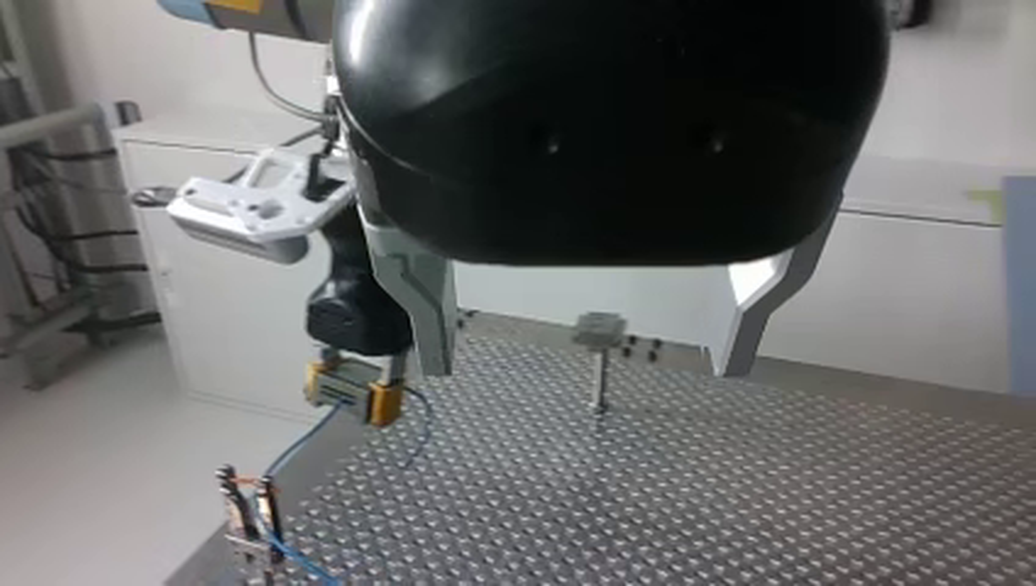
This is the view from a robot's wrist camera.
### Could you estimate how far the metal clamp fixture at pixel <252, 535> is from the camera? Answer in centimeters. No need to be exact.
44 centimeters.

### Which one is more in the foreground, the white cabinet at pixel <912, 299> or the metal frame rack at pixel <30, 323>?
The white cabinet.

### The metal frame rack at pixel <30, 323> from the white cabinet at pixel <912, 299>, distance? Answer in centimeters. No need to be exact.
210 centimeters.

